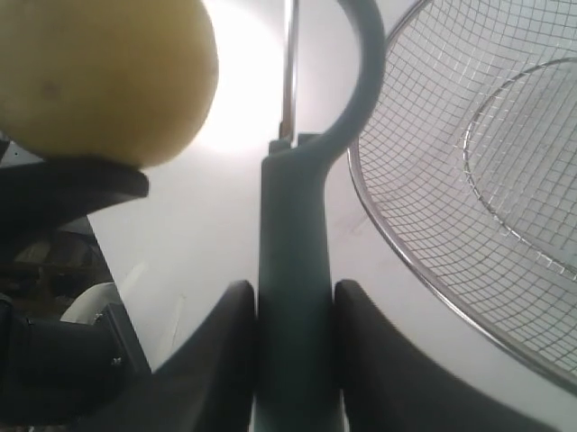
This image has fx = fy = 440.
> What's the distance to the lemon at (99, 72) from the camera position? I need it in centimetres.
Around 9.4 cm
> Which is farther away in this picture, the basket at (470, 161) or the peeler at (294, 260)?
The basket
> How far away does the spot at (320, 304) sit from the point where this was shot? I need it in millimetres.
Around 102 mm
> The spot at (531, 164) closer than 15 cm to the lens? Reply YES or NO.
NO
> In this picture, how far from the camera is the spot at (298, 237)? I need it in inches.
Around 4.2 in
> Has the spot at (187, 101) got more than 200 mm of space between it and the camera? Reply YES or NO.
NO
